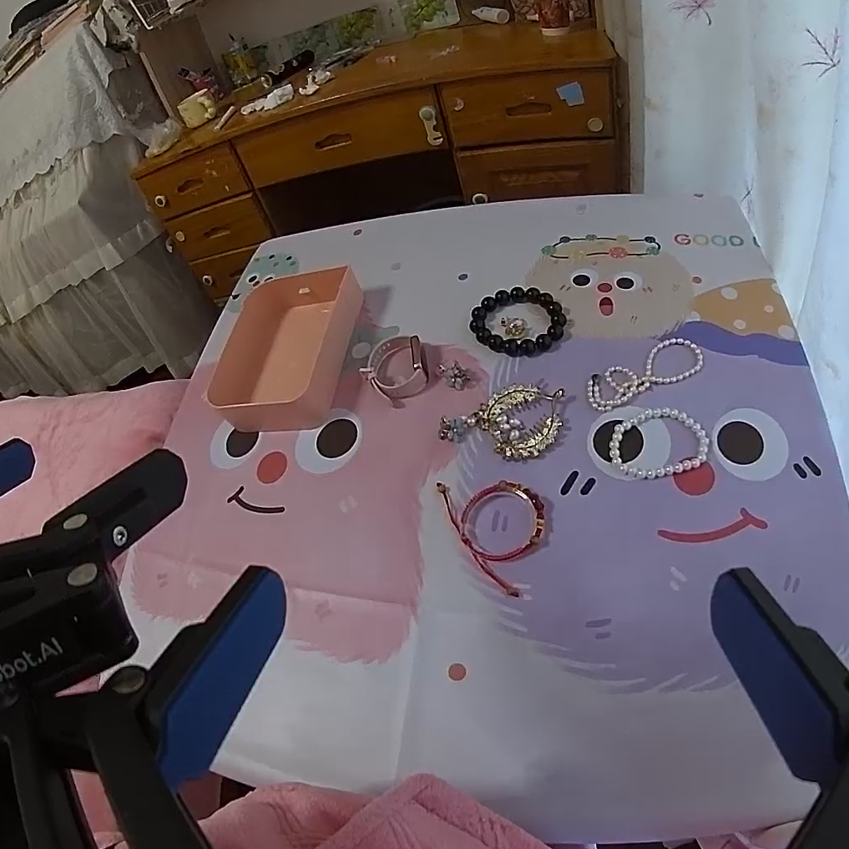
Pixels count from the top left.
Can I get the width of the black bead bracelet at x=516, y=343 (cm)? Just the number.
9.0
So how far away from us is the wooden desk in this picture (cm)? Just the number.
86.8
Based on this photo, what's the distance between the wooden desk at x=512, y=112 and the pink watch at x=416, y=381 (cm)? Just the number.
71.1
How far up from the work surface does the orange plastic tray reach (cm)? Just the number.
4.6
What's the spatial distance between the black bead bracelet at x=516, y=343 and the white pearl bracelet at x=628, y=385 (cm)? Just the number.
10.9
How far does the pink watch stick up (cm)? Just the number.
2.1
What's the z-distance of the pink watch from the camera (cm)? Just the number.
45.3
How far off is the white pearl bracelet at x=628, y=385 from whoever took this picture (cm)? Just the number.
42.2
